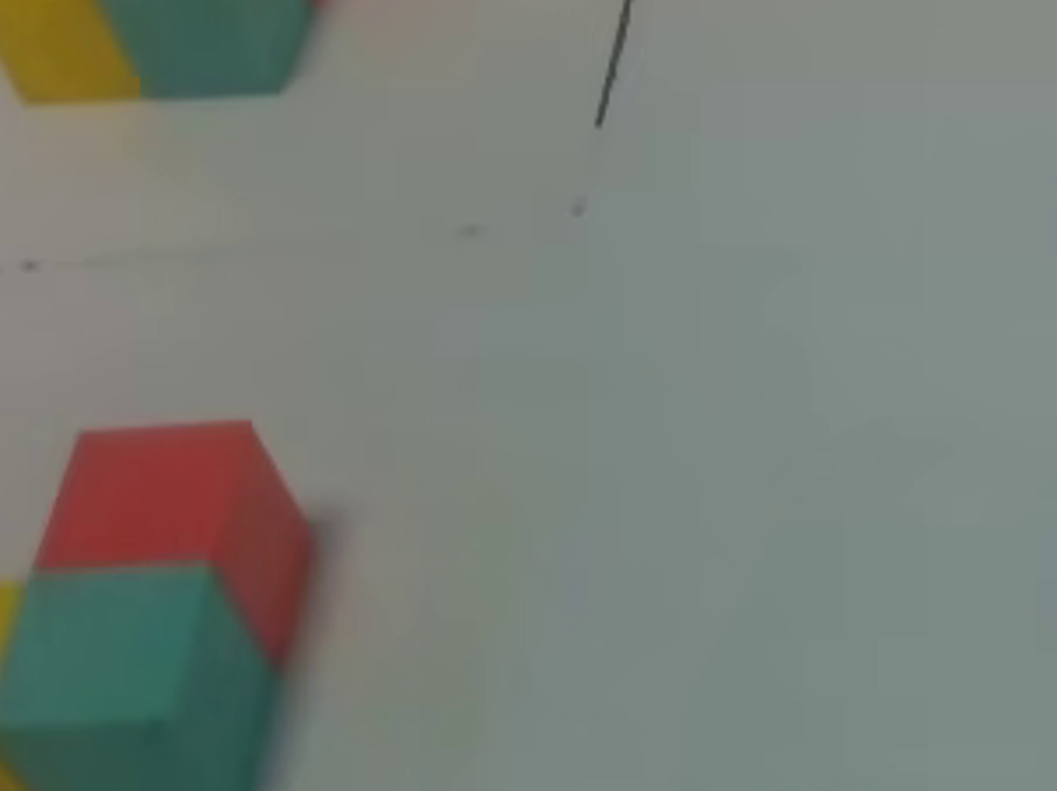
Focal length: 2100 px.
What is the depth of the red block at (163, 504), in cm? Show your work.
Real size ≈ 5.4 cm
Edges: (67, 466), (310, 564)
Size in the image = √((310 − 67)² + (564 − 466)²) = 262 px
Distance from the camera = focal length × real size / size in the image = 2100 × 5.4 / 262 = 43.3 cm
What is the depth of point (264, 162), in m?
0.575
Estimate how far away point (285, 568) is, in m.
0.464
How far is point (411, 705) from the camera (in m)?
0.448
